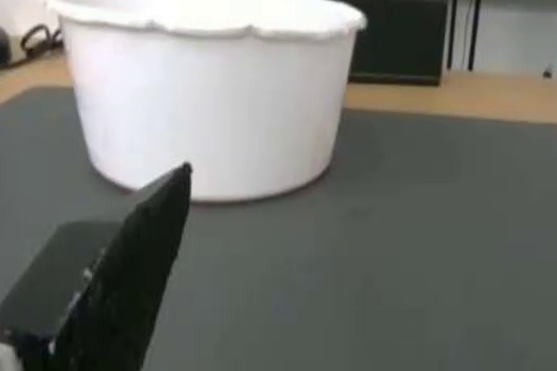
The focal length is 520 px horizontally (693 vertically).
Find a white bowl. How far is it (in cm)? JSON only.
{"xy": [229, 87], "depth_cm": 33.4}
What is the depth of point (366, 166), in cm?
44.5
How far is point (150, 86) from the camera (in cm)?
32.8
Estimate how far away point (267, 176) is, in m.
0.372
